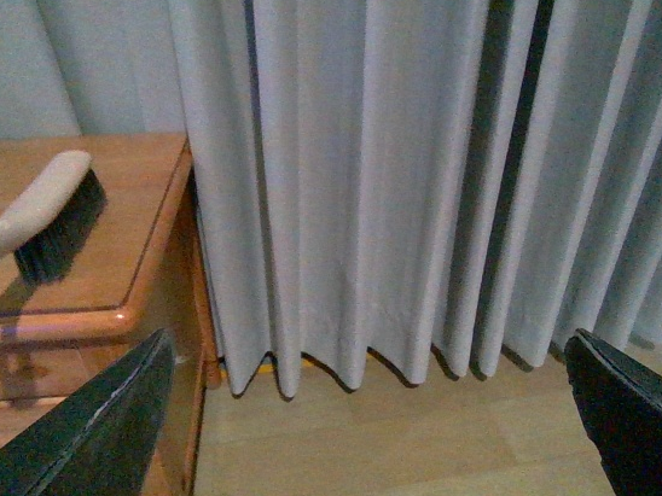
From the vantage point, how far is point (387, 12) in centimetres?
58.8

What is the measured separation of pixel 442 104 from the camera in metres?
0.67

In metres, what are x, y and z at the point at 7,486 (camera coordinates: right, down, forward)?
(-0.041, 0.031, 0.061)

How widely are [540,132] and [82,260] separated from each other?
61.0 centimetres

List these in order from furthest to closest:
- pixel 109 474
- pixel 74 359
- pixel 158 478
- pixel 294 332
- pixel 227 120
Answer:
pixel 294 332 > pixel 227 120 > pixel 158 478 > pixel 74 359 > pixel 109 474

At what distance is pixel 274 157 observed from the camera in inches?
26.02

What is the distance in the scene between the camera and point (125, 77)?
26.18 inches

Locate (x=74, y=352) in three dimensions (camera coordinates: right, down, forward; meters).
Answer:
(-0.213, 0.087, 0.397)

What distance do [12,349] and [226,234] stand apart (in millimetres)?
375

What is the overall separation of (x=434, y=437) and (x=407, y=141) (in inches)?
20.87

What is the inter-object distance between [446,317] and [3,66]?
802 millimetres

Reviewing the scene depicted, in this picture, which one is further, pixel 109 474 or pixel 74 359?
pixel 74 359

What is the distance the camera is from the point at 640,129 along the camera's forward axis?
70.0cm

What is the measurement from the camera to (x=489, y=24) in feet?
2.09

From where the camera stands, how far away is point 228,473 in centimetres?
80.3

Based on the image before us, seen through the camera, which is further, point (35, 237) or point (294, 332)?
point (294, 332)

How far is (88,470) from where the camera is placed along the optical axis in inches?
2.87

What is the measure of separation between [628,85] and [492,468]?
64.7 centimetres

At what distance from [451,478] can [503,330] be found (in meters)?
0.28

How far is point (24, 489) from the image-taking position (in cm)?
6.1

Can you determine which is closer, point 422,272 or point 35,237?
point 35,237

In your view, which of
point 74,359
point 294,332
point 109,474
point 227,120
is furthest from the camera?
point 294,332

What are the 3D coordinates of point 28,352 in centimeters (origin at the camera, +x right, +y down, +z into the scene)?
(-24.8, 8.6, 39.1)
